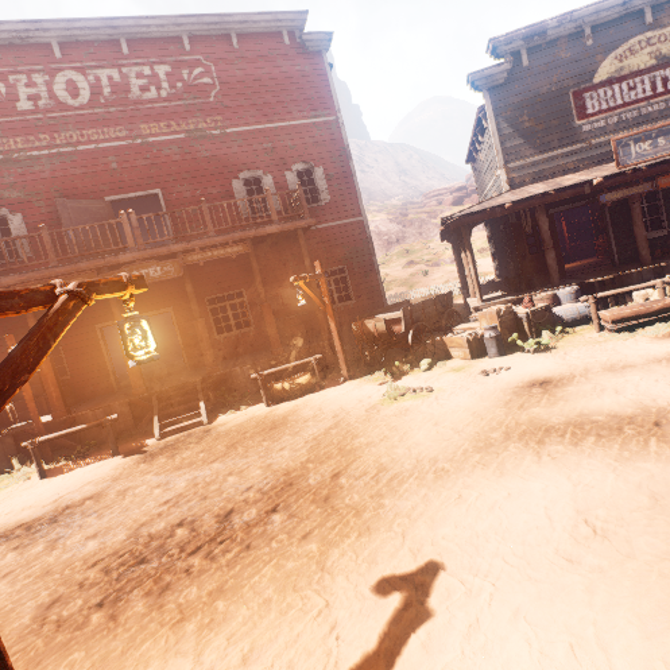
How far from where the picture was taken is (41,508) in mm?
8349

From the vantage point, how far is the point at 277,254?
16257 millimetres

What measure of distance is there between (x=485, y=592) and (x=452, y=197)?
61373 mm

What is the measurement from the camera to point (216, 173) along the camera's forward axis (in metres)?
15.6

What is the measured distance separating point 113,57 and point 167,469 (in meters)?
14.0

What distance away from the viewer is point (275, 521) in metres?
5.46

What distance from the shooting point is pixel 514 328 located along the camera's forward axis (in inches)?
425

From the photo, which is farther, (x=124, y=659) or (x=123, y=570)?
(x=123, y=570)

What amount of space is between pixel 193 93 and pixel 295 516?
602 inches

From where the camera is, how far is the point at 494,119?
44.1ft

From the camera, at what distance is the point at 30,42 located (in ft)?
45.8

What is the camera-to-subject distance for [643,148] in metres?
10.9

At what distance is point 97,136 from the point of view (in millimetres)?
14604

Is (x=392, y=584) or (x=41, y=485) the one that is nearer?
(x=392, y=584)

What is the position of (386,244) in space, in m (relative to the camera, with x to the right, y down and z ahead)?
(6.63, -11.52, 53.84)

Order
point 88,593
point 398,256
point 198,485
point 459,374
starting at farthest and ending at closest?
point 398,256, point 459,374, point 198,485, point 88,593

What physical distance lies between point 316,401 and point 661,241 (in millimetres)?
11899

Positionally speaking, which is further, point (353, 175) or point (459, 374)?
point (353, 175)

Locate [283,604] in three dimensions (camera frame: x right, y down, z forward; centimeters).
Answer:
(-43, 235, 392)

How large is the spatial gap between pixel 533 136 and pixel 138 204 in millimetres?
18227

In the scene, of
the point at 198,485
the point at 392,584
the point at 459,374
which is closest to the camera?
the point at 392,584

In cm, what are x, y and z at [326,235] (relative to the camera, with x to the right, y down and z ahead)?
(-27, -391, 1670)

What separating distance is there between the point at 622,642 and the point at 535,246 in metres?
13.1
